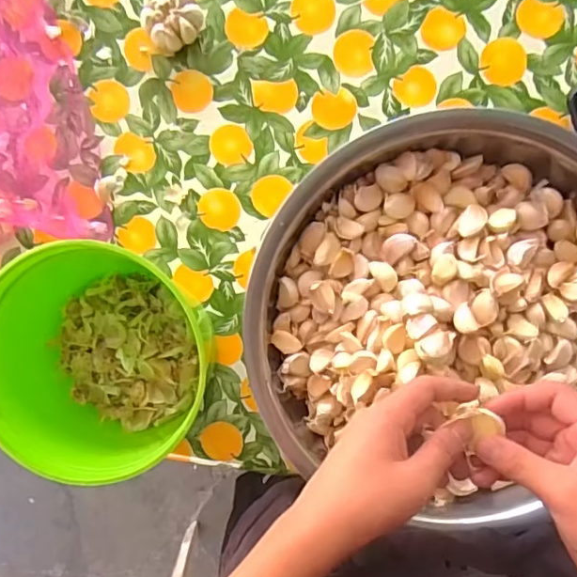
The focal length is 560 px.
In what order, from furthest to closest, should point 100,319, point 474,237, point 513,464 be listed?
1. point 100,319
2. point 474,237
3. point 513,464

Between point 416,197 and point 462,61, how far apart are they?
0.188 meters

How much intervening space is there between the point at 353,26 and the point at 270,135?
143 millimetres

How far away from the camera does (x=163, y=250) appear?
0.640 metres

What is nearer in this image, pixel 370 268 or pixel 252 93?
pixel 370 268

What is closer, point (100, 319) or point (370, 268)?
point (370, 268)

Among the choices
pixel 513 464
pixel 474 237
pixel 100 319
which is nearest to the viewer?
pixel 513 464

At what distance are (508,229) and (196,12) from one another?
1.293 feet

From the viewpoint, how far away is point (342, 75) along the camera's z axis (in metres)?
0.635

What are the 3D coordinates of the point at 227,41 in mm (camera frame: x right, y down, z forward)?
(-67, -267, 644)

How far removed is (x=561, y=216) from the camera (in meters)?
0.533

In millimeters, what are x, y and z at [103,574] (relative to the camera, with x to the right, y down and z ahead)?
(-463, 716, 1327)

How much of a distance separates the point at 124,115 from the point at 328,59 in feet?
0.764

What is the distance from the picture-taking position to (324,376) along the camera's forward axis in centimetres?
53.6

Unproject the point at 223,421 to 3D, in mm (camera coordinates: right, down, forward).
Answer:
(-75, 153, 629)

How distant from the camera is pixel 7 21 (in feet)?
2.134

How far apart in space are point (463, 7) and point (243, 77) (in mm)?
242

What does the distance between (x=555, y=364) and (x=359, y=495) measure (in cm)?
27.3

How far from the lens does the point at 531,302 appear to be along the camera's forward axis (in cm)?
52.6

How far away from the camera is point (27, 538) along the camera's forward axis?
1.330 m

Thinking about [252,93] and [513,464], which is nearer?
[513,464]

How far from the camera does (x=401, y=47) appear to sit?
0.630 meters

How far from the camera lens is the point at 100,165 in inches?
25.44
